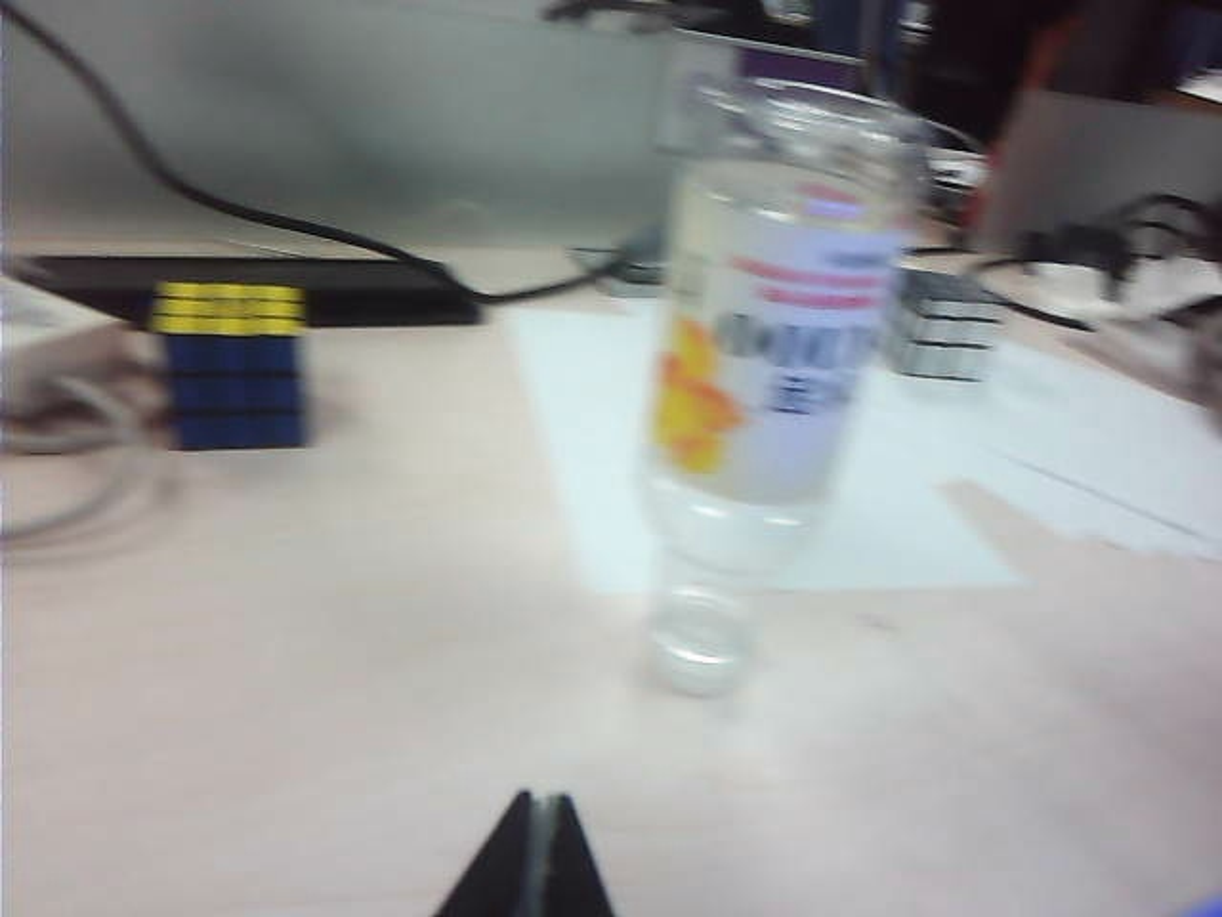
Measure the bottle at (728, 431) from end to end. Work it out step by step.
Physical size ≈ 19.6 cm
Endpoints: (661, 668), (825, 91)
Size in pixels = √((825 - 661)² + (668 - 91)²) = 600 px
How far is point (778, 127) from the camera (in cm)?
21.2
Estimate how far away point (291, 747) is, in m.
0.27
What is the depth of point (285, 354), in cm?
38.6
